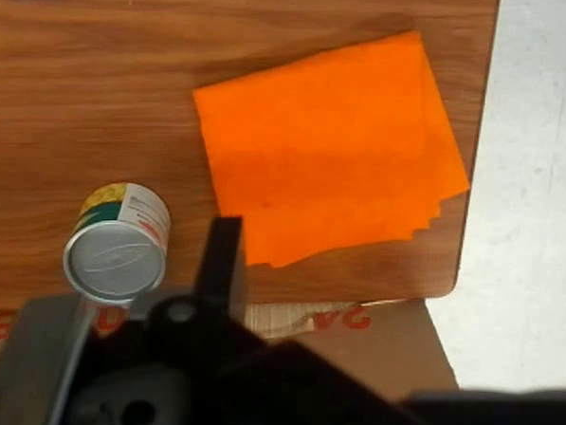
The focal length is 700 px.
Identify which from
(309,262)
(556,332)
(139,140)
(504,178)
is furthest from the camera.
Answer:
(556,332)

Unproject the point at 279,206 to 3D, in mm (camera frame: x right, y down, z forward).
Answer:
(-2, -5, 506)

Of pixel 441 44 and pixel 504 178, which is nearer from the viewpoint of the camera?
pixel 441 44

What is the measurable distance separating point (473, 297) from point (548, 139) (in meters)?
0.388

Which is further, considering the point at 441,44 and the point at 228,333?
the point at 441,44

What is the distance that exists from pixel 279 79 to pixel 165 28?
3.17 inches

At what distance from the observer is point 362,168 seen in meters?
0.495

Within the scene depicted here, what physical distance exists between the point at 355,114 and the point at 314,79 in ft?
0.126

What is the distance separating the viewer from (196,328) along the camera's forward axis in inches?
4.45

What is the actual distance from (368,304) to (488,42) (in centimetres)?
22.7

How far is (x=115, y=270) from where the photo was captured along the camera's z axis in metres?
0.479

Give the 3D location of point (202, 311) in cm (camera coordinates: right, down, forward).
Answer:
(-1.3, 1.6, 11.8)

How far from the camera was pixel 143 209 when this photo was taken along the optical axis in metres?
0.478

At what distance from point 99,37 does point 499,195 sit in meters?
1.112

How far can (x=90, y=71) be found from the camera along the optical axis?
1.512 feet

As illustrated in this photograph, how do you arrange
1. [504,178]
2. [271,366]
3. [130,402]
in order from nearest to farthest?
1. [271,366]
2. [130,402]
3. [504,178]

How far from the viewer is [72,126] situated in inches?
18.86

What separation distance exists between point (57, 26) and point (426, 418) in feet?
1.367

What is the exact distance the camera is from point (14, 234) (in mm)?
517

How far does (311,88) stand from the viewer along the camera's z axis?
18.26 inches

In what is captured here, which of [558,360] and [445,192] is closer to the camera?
[445,192]

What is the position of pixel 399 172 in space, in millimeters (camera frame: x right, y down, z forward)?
(84, -29, 498)

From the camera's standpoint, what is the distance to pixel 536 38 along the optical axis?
4.088 ft
